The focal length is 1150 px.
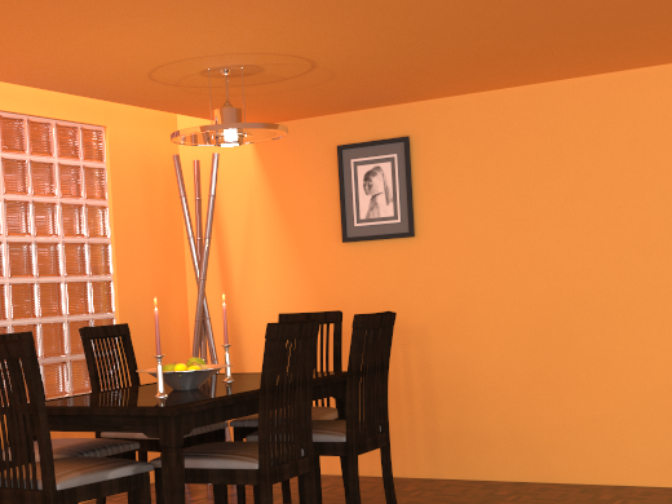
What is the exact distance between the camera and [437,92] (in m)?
5.08

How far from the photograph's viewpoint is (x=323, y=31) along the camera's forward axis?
147 inches

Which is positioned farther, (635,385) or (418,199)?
(418,199)

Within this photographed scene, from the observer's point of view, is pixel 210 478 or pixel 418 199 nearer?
pixel 210 478

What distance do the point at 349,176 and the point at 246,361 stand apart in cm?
106

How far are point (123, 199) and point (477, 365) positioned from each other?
1824mm

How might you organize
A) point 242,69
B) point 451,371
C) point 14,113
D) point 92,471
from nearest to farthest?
point 92,471, point 242,69, point 14,113, point 451,371

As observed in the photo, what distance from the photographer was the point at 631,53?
14.8 feet

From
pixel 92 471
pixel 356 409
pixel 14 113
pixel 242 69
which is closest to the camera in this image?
pixel 92 471

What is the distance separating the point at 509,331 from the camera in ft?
16.7

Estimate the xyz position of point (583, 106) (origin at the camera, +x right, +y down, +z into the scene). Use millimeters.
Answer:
(1026, -602, 4957)

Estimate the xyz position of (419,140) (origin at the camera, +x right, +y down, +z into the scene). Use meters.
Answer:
(0.37, -0.50, 5.29)

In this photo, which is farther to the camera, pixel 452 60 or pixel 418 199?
pixel 418 199

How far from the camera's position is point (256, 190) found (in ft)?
18.6

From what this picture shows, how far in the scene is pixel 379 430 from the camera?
4015 millimetres

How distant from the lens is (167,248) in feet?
18.8

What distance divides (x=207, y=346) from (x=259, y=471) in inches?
99.2

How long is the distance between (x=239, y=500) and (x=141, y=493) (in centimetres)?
112

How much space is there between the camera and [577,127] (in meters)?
4.97

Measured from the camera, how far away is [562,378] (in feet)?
16.4

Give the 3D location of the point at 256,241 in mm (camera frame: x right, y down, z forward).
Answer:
(-394, -54, 5670)

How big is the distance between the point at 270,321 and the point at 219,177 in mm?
774

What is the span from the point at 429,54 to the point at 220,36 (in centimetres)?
90
